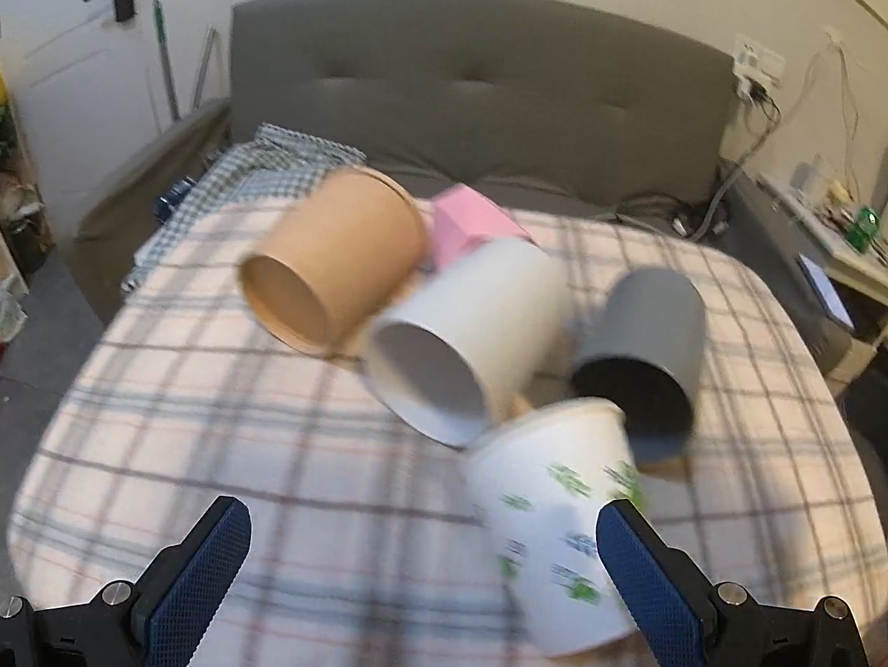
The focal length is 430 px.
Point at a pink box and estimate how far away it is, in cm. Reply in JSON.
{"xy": [466, 220], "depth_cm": 25.2}
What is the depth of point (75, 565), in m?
0.15
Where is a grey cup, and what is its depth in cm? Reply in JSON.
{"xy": [639, 357], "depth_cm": 16.4}
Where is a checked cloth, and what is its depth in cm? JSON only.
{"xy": [369, 611], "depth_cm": 15.9}
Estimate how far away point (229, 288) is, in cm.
29.0
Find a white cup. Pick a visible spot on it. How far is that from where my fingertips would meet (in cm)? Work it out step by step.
Where the fingertips would meet: at (421, 493), depth: about 13.1 cm
White cup: at (498, 290), depth: about 19.3 cm
Forward = object depth - fingertip depth = 19.3 - 13.1 = 6.2 cm
Right of the fingertips: about 3.5 cm
Down from the fingertips: about -7.6 cm
Straight-line distance = sqrt(forward^2 + right^2 + down^2) = sqrt(6.2^2 + 3.5^2 + (-7.6)^2) = 10.4 cm
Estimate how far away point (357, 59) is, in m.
0.72
